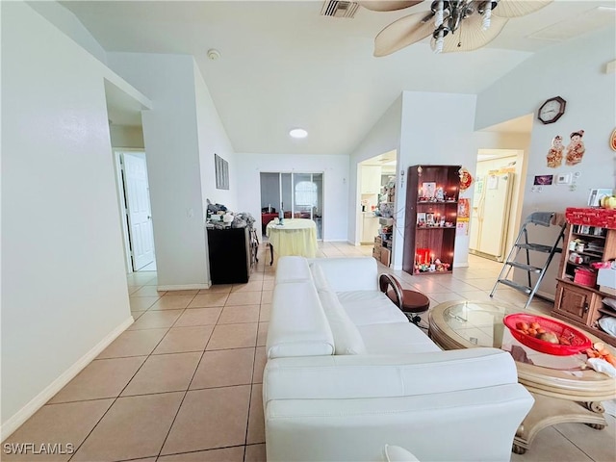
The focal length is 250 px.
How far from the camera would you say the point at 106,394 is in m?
1.68

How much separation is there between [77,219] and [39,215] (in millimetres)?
303

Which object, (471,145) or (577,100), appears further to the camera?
(471,145)

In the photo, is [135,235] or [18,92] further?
[135,235]

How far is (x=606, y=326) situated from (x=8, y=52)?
16.2 feet

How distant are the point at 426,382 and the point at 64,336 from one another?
2374 millimetres

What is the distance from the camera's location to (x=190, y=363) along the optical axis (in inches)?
77.5

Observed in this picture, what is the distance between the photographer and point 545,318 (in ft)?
5.72

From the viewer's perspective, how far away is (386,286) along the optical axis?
2283 millimetres

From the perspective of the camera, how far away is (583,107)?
106 inches

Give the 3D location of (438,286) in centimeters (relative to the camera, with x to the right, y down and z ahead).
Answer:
(190, 81, 360)

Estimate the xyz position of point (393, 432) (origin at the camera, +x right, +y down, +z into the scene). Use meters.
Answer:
(0.26, 0.61, 0.75)

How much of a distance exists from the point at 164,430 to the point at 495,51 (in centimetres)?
510

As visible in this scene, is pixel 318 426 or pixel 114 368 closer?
pixel 318 426

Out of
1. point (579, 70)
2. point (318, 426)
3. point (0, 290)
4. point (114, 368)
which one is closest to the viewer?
point (318, 426)

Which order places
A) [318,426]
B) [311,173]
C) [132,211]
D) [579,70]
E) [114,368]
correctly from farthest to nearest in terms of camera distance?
[311,173]
[132,211]
[579,70]
[114,368]
[318,426]

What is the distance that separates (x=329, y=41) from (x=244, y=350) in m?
3.49

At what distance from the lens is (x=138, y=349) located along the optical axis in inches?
84.4

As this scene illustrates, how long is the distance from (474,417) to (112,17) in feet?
13.6

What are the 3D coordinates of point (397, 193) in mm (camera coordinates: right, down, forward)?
(1532, -631, 4191)

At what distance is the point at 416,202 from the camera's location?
4.02 meters

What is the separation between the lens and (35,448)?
4.34 ft

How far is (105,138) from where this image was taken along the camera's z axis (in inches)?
88.0
